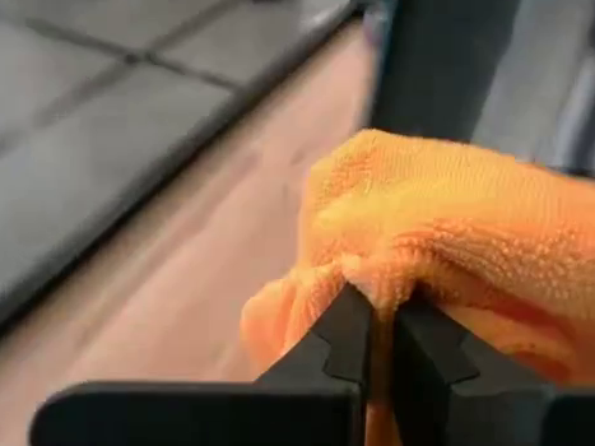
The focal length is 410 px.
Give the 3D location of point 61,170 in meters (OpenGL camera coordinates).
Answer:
(-0.890, 0.201, -1.641)

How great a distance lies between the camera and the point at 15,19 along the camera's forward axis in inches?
98.78

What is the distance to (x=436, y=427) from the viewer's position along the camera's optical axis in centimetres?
5.9

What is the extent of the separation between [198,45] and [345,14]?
1.852 metres

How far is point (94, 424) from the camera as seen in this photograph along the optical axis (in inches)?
1.44

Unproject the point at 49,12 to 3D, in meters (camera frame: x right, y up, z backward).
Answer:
(-1.466, 1.252, -2.573)

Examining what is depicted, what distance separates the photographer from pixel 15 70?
2.133m

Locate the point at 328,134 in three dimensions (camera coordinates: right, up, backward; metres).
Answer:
(0.035, 0.099, -0.463)

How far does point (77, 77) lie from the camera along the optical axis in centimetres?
207.9

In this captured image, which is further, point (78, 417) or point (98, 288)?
point (98, 288)

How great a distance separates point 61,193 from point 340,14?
131.7 centimetres

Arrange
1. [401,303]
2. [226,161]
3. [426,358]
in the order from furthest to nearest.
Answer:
[226,161] > [401,303] > [426,358]

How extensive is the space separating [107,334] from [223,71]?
196.1cm

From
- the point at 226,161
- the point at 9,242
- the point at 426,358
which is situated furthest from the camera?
the point at 9,242

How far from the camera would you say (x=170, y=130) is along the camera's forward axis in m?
1.776

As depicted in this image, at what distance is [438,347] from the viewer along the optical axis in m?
0.066

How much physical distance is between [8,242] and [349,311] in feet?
5.367

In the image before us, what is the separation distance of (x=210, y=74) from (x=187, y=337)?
6.463ft

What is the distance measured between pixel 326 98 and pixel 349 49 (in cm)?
13.5

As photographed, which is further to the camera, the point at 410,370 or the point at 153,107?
the point at 153,107

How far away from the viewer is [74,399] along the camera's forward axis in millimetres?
36

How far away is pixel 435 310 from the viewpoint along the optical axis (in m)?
0.082

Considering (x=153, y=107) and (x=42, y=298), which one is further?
(x=153, y=107)
